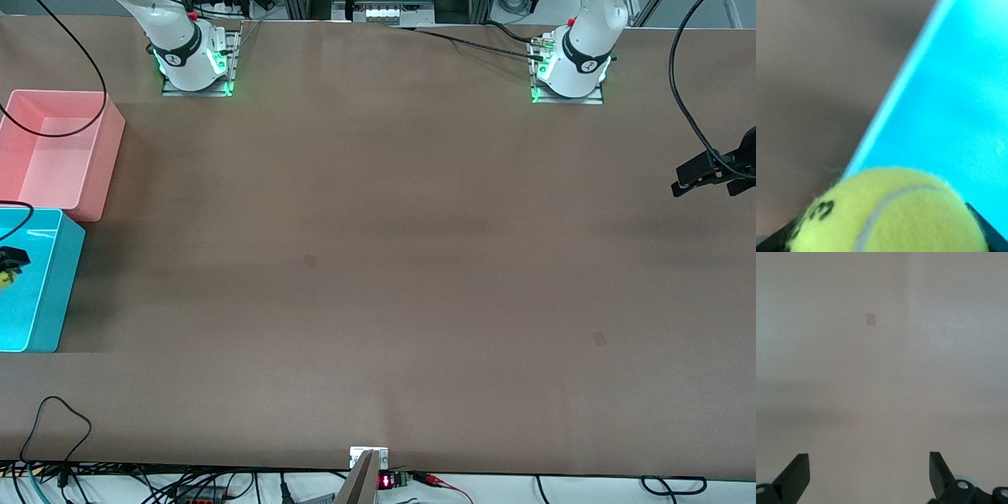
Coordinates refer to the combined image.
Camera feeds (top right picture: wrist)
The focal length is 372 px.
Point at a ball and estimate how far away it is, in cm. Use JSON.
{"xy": [891, 245], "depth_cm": 9.7}
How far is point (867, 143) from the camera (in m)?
0.231
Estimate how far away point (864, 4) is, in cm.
29.5
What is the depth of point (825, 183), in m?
0.348
